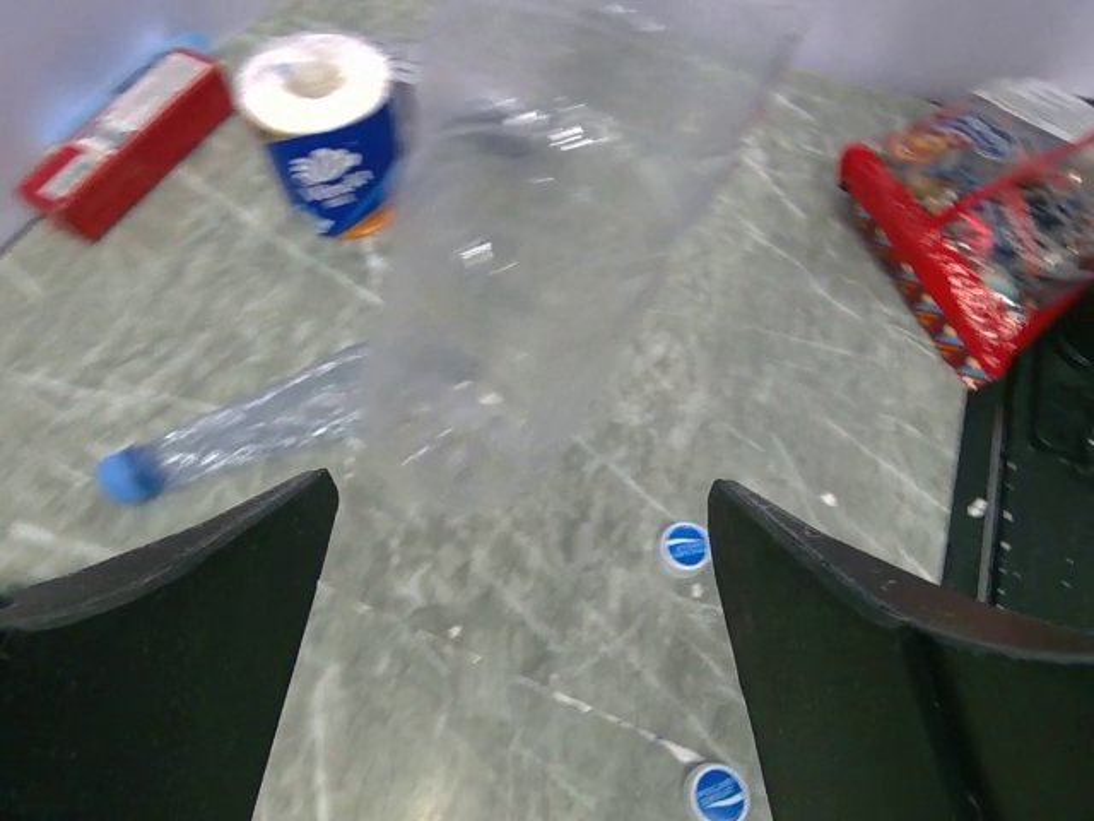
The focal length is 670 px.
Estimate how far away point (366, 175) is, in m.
0.48
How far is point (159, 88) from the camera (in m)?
0.54
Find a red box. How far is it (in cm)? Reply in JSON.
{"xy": [96, 175], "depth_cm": 50.1}
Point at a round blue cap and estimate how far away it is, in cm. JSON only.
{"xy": [130, 478], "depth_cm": 39.4}
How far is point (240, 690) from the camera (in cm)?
10.7
